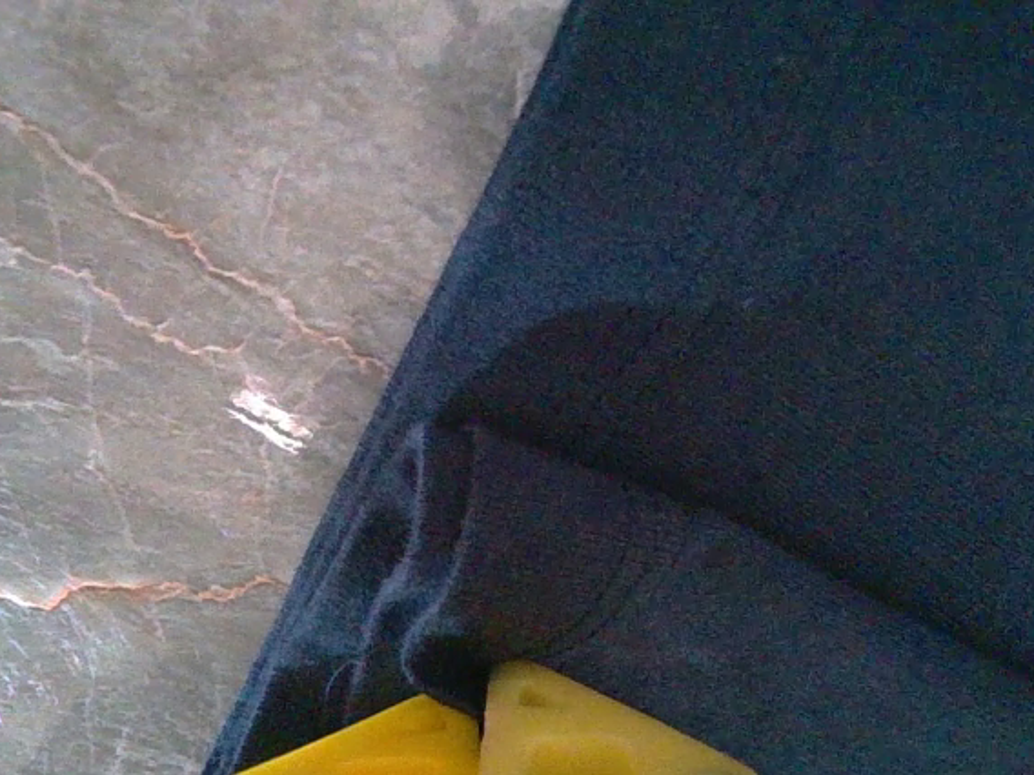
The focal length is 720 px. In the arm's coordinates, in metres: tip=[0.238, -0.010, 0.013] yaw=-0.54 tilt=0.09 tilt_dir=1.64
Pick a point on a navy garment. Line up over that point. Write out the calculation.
Navy garment: at (710, 450)
Spot straight below the gripper: (485, 669)
Offset right in the picture ≈ 0.027 m
Offset up in the picture ≈ 0.034 m
Picture right, in the arm's axes = (cos(yaw), sin(yaw)) = (cos(-0.54), sin(-0.54)) = (0.858, -0.514)
Picture up, in the arm's axes = (-sin(yaw), cos(yaw)) = (0.514, 0.858)
Move = offset right × picture right + offset up × picture up = 0.027 × (0.858, -0.514) + 0.034 × (0.514, 0.858) = (0.041, 0.015) m
New position = tip + move = (0.238, -0.010) + (0.041, 0.015) = (0.279, 0.005) m
Length of the move = √(0.041² + 0.015²) = 0.044 m
Lined up to begin with (within 0.02 m)? 0.044 ≥ 0.02, so no
